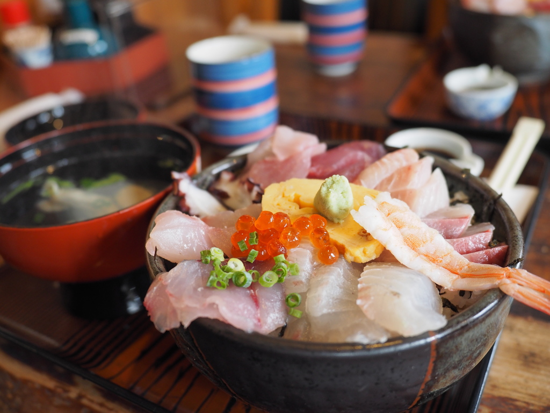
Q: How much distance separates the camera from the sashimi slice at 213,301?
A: 29.1 centimetres.
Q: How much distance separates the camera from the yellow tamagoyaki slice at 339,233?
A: 32.0 centimetres.
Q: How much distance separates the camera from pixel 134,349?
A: 36.1 centimetres.
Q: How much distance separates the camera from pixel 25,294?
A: 39.9 centimetres.
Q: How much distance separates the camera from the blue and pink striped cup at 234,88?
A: 48.6 centimetres.
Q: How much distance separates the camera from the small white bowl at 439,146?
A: 45.6 centimetres.
